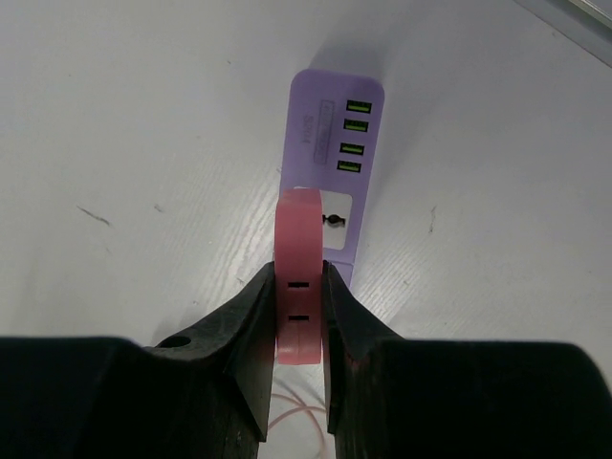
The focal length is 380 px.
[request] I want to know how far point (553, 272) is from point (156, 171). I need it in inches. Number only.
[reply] 10.6
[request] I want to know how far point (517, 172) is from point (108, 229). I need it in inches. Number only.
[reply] 10.7
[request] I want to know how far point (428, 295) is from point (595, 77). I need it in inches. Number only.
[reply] 6.2
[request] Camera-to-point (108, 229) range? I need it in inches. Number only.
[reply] 10.4
